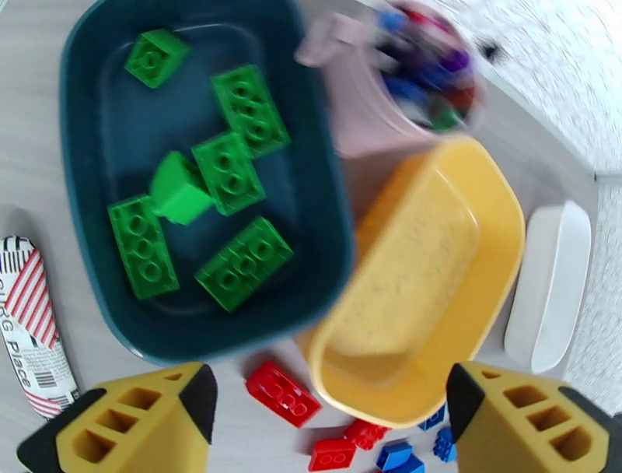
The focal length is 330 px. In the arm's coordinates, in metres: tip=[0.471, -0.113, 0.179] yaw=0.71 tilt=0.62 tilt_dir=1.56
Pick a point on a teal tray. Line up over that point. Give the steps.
Teal tray: pixel (82, 155)
Spot straight below the gripper: (235, 293)
Offset right in the image ≈ -0.105 m
Offset up in the image ≈ 0.091 m
Image right, in the arm's axes = (cos(yaw), sin(yaw)) = (cos(0.71), sin(0.71)) = (0.758, 0.652)
Image up, in the arm's axes = (-sin(yaw), cos(yaw)) = (-0.652, 0.758)
Move = offset right × image right + offset up × image up = -0.105 × (0.758, 0.652) + 0.091 × (-0.652, 0.758) = (-0.139, 0.001) m
Goal = tip + move = (0.471, -0.113) + (-0.139, 0.001) = (0.332, -0.112) m
Distance to move = √((-0.139)² + 0.001²) = 0.139 m
Lined up to begin with (within 0.02 m)? 0.139 ≥ 0.02, so no
